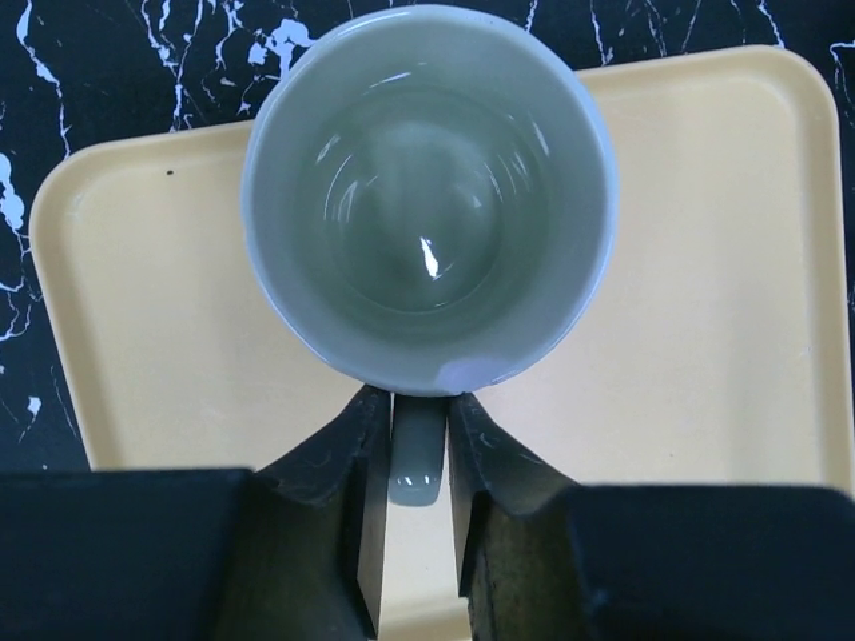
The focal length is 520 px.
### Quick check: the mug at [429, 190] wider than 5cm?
Yes

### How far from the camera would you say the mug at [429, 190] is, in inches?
5.8

